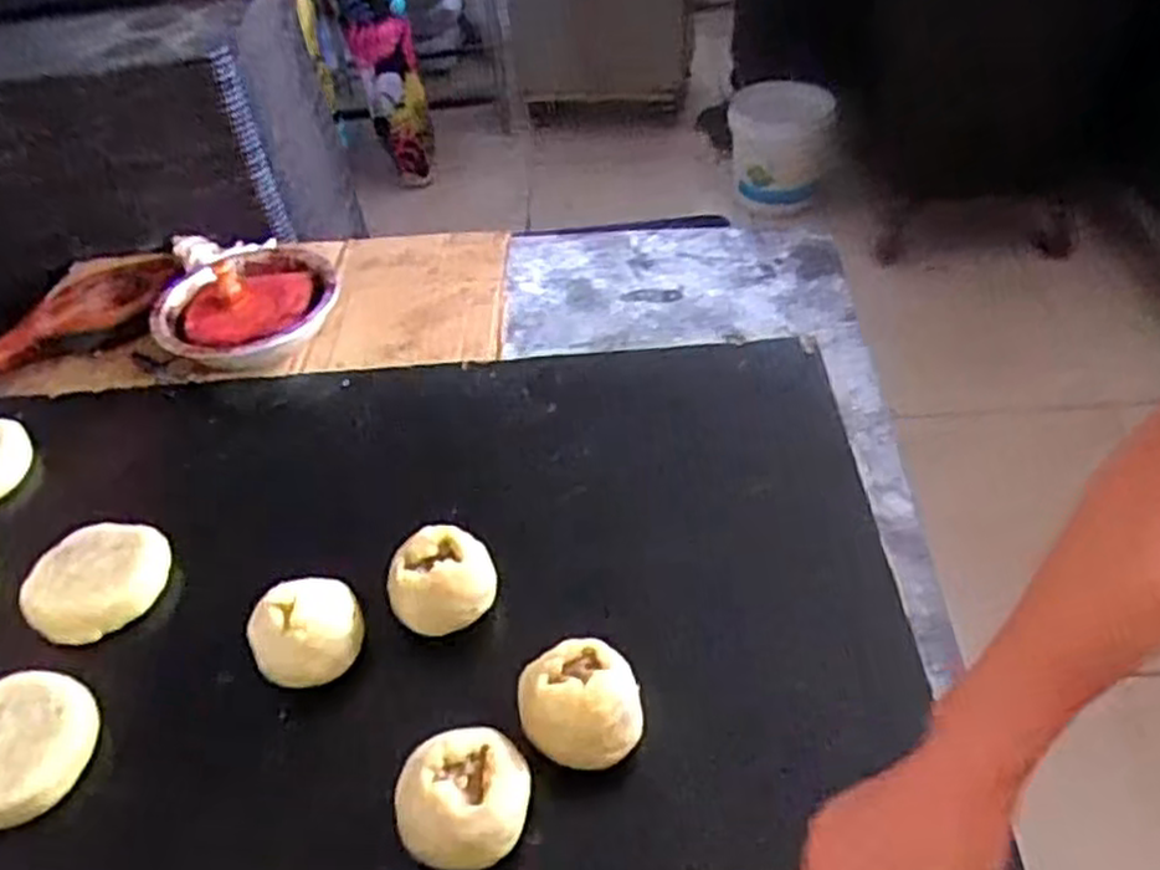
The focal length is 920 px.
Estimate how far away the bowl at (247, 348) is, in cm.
96.6
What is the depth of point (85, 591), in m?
0.704
